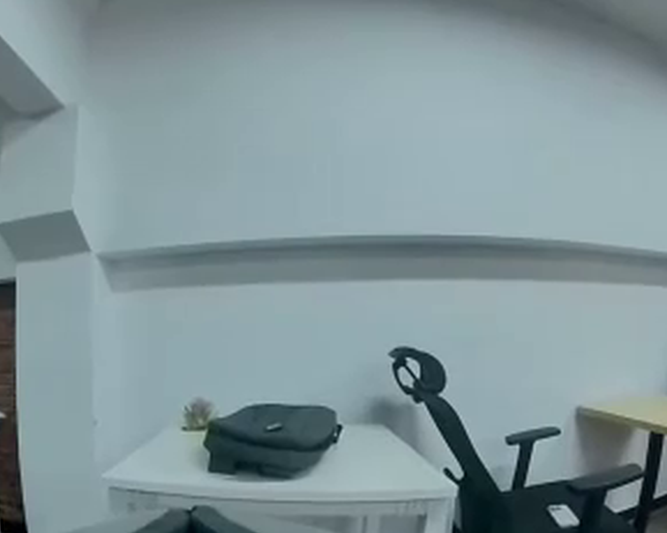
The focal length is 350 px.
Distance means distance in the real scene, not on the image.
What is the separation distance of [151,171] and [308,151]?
26.41 inches

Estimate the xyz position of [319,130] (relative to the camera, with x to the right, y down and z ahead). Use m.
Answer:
(-0.038, -0.583, 1.540)

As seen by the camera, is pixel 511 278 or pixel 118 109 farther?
pixel 511 278

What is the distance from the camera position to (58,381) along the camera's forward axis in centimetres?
106.6

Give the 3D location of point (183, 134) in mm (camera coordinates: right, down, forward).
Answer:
(-611, -601, 1427)

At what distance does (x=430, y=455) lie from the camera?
4.847ft

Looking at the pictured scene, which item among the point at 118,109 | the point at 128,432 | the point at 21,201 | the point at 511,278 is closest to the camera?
the point at 21,201

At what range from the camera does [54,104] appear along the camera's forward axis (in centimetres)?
117.9

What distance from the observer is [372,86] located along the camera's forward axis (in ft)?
5.408

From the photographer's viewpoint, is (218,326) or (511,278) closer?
(218,326)

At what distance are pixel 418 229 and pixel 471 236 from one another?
25.1cm

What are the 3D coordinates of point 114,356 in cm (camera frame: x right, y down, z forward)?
(-93.9, 38.0, 128.2)

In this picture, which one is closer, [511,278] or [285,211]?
[285,211]

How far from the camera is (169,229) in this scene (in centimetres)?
132.4

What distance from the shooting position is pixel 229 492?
616 mm

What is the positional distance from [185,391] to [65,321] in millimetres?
607

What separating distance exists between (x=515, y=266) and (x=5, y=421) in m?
2.673

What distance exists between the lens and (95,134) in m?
1.314

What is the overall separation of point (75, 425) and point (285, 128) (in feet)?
5.109

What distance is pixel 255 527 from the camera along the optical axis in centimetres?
8.2

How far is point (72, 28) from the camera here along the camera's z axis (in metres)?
1.304

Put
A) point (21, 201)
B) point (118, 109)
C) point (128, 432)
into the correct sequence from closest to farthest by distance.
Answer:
point (21, 201) < point (128, 432) < point (118, 109)

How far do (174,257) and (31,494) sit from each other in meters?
1.308
